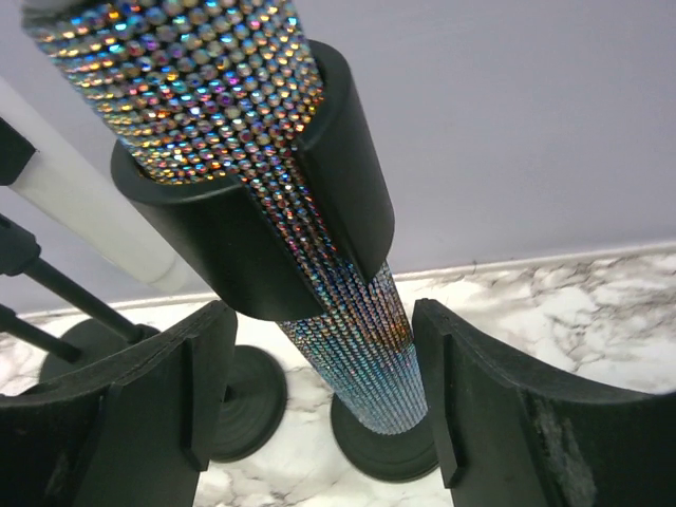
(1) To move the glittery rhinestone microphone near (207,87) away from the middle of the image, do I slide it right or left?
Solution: Left.
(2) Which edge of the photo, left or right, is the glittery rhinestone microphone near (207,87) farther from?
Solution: Right.
